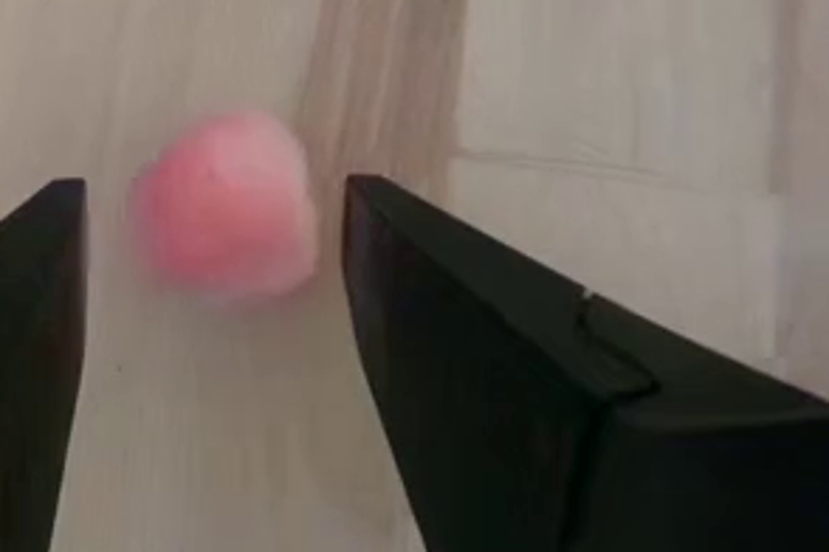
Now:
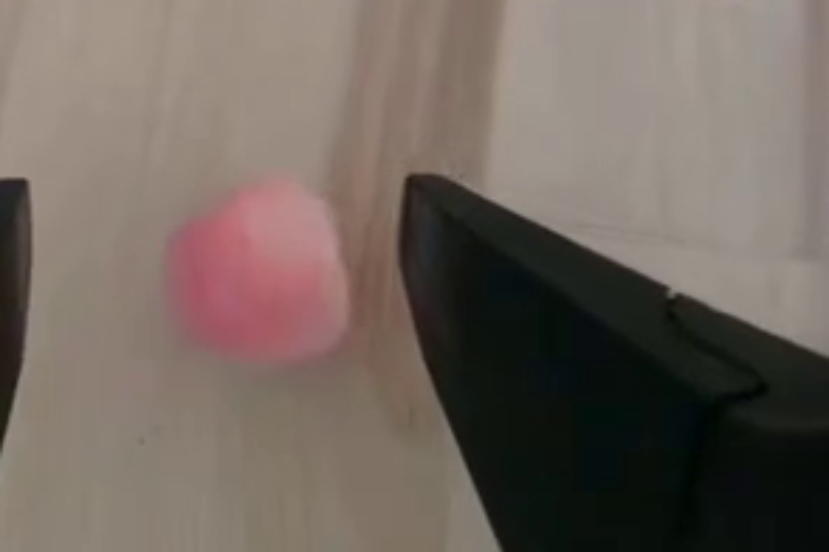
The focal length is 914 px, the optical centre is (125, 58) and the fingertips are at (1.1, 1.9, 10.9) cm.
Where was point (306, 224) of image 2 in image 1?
[275, 159]
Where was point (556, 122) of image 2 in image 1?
[530, 56]
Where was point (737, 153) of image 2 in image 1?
[707, 91]
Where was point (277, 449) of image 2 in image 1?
[241, 388]
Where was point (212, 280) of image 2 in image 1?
[179, 217]
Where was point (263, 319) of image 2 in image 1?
[229, 257]
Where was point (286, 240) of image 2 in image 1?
[253, 176]
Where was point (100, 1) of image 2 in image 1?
out of view
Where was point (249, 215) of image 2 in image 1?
[217, 149]
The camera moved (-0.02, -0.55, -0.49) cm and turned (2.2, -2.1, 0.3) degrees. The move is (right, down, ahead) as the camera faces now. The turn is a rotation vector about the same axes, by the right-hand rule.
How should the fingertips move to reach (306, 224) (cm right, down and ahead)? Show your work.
Match in image 1: (275, 159)
Lens distortion: small
With the camera's turn undone = (275, 159) rotated by (-2.2, 2.1, -0.3) degrees = (311, 195)
Disparity in y = 195 − 224 = -29 px
Pixels from centre = 195 − 58 = 137 px
Depth = (focal length × move down − pixels from centre × move ahead) / disparity = (914 × (-0.55) − 137 × (-0.49)) / (-29) = (-502.7 − (-67.13)) / (-29) = -435.57 / (-29) = 15.0 cm
Right of the camera = (x − centre x) × depth / focal length = (306 − 125) × 15.0 / 914 = 3.0 cm
Down from the camera = (y − centre y) × depth / focal length = (224 − 58) × 15.0 / 914 = 2.7 cm
Offset = (right, down, depth) − fingertips = (3.0, 2.7, 15.0) − (1.1, 1.9, 10.9) = (1.9, 0.8, 4.1) cm
Between the fingers? no
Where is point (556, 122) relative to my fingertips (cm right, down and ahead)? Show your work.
Match in image 1: (530, 56)
Lens distortion: small
With the camera's turn undone = (530, 56) rotated by (-2.2, 2.1, -0.3) degrees = (571, 89)
Disparity in y = 89 − 122 = -33 px
Pixels from centre = 89 − 58 = 31 px
Depth = (focal length × move down − pixels from centre × move ahead) / disparity = (914 × (-0.55) − 31 × (-0.49)) / (-33) = (-502.7 − (-15.19)) / (-33) = -487.51 / (-33) = 14.8 cm
Right of the camera = (x − centre x) × depth / focal length = (556 − 125) × 14.8 / 914 = 7.0 cm
Down from the camera = (y − centre y) × depth / focal length = (122 − 58) × 14.8 / 914 = 1.0 cm
Offset = (right, down, depth) − fingertips = (7.0, 1.0, 14.8) − (1.1, 1.9, 10.9) = (5.9, -0.9, 3.9) cm
Between the fingers? no
